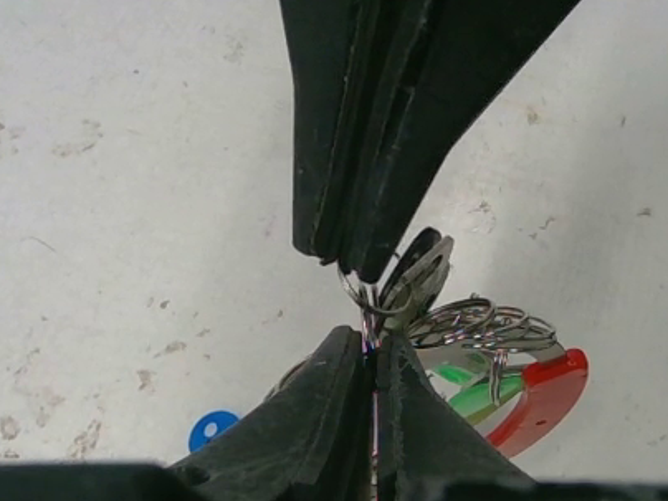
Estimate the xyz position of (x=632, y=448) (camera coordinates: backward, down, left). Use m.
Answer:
(-0.260, 0.075, -0.113)

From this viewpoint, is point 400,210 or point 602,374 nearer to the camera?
point 400,210

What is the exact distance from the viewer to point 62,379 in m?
0.301

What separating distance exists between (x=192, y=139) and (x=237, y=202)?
4.4 cm

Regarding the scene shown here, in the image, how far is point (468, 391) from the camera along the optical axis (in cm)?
18.2

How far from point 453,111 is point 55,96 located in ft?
1.058

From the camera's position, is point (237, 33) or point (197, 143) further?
point (237, 33)

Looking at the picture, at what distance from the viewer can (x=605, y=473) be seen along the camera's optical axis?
257mm

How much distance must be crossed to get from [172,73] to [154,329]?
0.140m

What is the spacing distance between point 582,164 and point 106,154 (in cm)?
22.4

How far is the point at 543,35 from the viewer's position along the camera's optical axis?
0.278ft

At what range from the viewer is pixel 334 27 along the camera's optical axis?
0.307 ft

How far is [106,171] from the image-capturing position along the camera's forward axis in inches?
13.68

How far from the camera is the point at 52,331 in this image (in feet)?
1.021

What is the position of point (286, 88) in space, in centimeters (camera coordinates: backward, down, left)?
(-36.0, -8.0, 2.3)

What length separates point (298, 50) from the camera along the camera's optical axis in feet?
0.324

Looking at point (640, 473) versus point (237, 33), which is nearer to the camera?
point (640, 473)

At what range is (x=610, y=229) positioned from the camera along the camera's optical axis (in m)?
0.303

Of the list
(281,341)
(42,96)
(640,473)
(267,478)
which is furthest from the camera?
(42,96)

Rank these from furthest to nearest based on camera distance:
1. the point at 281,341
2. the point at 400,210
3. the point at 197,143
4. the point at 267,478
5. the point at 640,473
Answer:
the point at 197,143
the point at 281,341
the point at 640,473
the point at 400,210
the point at 267,478

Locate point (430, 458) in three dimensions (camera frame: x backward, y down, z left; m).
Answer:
(-0.080, 0.024, -0.011)

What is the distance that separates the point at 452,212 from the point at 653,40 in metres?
0.145

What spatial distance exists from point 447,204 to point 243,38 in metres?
0.145
